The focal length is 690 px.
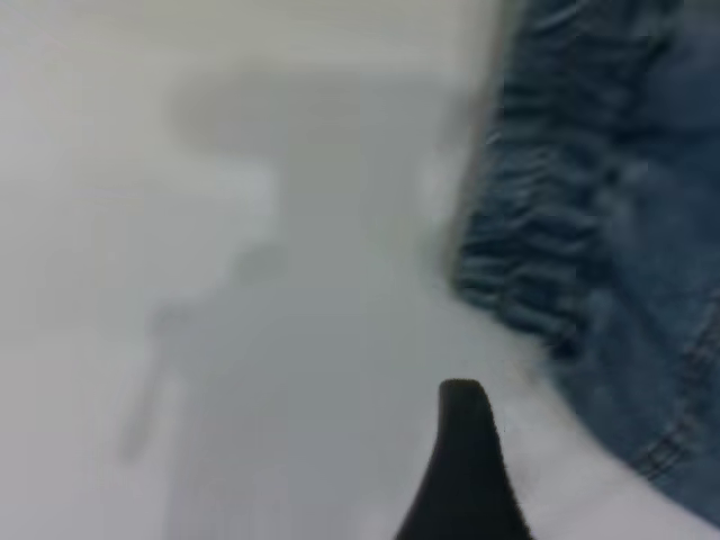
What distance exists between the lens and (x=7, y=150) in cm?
23.8

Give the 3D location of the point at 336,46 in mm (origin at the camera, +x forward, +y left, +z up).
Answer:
(236, 10, 79)

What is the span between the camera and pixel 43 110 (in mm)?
235

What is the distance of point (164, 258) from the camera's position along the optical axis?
24.7 cm

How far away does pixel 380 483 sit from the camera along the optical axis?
26.9cm

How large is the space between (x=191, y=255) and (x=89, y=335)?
1.83 inches

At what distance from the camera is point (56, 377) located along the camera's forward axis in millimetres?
251

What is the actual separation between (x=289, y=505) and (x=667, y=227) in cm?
16.8

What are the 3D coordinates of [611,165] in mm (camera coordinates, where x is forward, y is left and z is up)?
(229, -81, 37)

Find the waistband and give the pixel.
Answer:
(539, 225)

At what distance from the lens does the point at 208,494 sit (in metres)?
0.256

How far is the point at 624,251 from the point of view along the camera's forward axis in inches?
9.33

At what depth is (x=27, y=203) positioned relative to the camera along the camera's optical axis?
24.0cm

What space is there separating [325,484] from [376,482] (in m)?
0.020

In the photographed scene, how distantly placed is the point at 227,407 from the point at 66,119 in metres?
0.116
